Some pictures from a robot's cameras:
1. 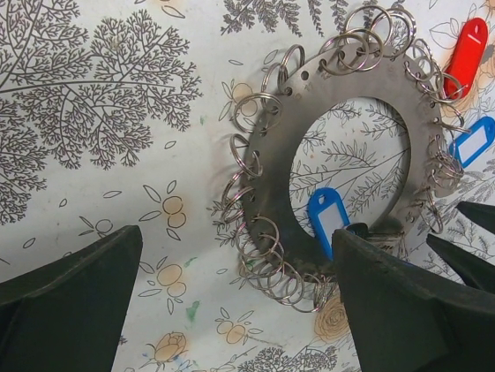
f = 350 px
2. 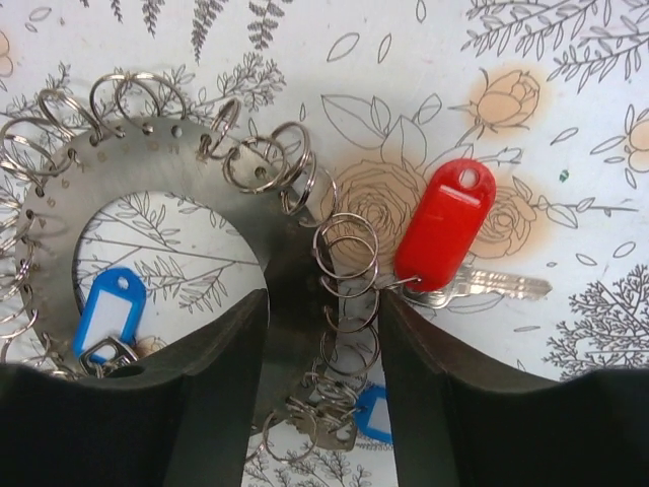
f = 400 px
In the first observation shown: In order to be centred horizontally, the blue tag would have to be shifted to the left.
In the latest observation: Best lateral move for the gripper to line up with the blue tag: left.
